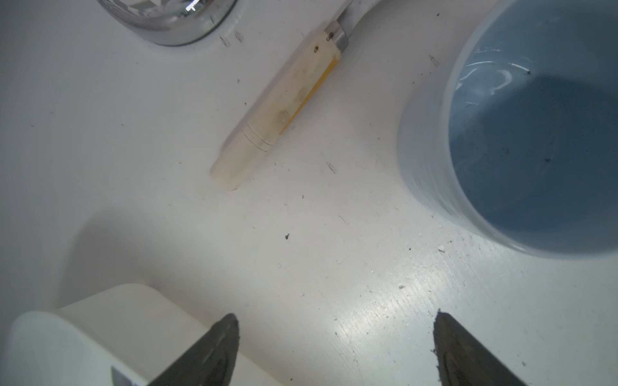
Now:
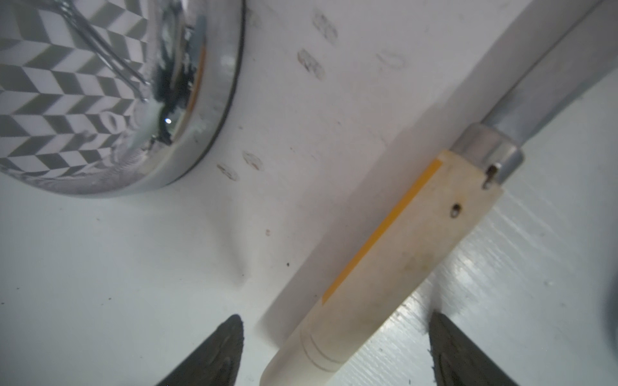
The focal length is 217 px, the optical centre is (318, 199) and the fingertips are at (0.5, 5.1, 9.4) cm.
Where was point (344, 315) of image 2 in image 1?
[265, 109]
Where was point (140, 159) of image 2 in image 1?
[171, 19]
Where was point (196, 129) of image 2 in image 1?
[211, 13]
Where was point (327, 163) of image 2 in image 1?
[275, 43]
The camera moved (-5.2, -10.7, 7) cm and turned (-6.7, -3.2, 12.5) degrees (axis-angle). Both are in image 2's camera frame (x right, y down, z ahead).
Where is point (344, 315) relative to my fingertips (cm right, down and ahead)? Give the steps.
In image 1: (265, 109)
Lens distortion: small, but non-square pixels can throw off triangulation
Estimated depth ≈ 7.7 cm
Right of the camera ≈ 0.9 cm
Down from the camera ≈ 3.9 cm
Offset = (right, down, depth) - fingertips = (0.9, 3.9, 7.7) - (0.5, 5.1, 9.4) = (0.4, -1.2, -1.7) cm
Between the fingers? no
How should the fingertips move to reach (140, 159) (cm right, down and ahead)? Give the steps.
In image 1: (171, 19)
Lens distortion: small, but non-square pixels can throw off triangulation
Estimated depth ≈ 7.9 cm
Right of the camera = (x - centre x) · depth / focal length = (140 - 318) · 7.9 / 217 = -6.5 cm
Down from the camera = (y - centre y) · depth / focal length = (159 - 199) · 7.9 / 217 = -1.5 cm
Offset = (right, down, depth) - fingertips = (-6.5, -1.5, 7.9) - (0.5, 5.1, 9.4) = (-7.0, -6.6, -1.5) cm
Between the fingers? no
